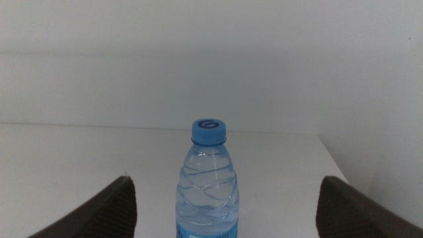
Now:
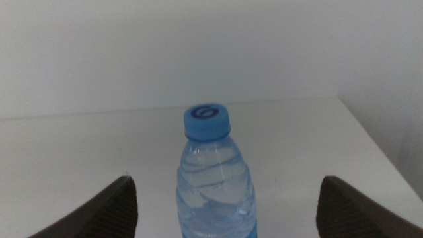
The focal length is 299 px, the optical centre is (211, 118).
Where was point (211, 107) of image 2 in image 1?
[214, 121]
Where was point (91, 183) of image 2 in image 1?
[94, 185]
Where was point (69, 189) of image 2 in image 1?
[73, 188]
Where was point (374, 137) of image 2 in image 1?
[348, 175]
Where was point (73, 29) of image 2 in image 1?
[92, 51]
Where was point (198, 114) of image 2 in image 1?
[203, 124]
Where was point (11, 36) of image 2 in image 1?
[35, 50]
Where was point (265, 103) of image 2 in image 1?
[253, 133]
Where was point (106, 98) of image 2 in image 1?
[111, 114]
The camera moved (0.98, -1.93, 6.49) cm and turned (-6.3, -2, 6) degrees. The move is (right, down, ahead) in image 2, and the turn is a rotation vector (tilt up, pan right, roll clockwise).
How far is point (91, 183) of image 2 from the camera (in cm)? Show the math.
Same point in image 1: (94, 185)
Lens distortion: small
Corrected for the turn = (94, 185) rotated by (6.3, 2, -6) degrees = (114, 161)
Parallax in x = 114 - 91 = 23 px
Pixels from centre = 114 - 211 = -97 px
Depth = (focal length * move right - pixels from centre * move ahead) / parallax = (299 * 0.98 - (-97) * 6.49) / 23 = (293.02 - (-629.53)) / 23 = 922.55 / 23 = 40.1 cm
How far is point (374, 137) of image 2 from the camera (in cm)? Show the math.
Same point in image 1: (348, 175)
Lens distortion: small
Corrected for the turn = (348, 175) rotated by (6.3, 2, -6) degrees = (363, 127)
Parallax in x = 363 - 374 = -11 px
Pixels from centre = 363 - 211 = 152 px
Depth = (focal length * move right - pixels from centre * move ahead) / parallax = (299 * 0.98 - 152 * 6.49) / (-11) = (293.02 - 986.48) / (-11) = -693.46 / (-11) = 63.0 cm
